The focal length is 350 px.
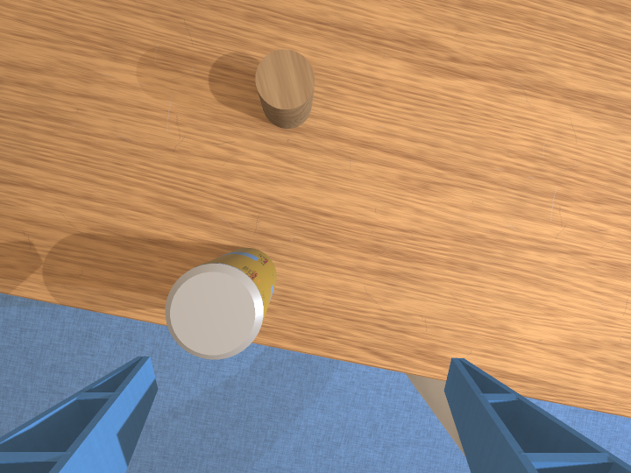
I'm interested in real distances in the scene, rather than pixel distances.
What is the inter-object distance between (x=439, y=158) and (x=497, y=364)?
206 millimetres

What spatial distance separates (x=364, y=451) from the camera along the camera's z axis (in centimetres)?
110.7

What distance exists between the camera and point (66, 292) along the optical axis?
1.020 ft

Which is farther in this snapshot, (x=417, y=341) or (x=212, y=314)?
(x=417, y=341)

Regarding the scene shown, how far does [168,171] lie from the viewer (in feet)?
1.023

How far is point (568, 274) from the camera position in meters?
0.336

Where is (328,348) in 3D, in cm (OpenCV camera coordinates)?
(1.2, 10.5, 32.6)

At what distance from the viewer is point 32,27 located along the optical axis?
0.989 feet

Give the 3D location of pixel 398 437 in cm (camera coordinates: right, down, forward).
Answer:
(26.5, 64.4, 111.2)

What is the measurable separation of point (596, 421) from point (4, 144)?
5.320 feet

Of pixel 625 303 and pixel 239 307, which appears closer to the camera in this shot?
pixel 239 307

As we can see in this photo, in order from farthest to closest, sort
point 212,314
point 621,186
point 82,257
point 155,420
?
point 155,420 > point 621,186 > point 82,257 > point 212,314

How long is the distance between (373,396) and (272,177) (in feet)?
3.253

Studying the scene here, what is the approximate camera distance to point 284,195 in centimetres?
31.8

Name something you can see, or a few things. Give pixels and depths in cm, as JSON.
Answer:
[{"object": "can", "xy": [221, 303], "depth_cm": 18.5}, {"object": "cylinder", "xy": [286, 88], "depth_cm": 26.2}]

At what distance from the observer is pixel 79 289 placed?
1.022 ft

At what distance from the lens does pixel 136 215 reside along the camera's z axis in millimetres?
312

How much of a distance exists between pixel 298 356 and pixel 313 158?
0.888m
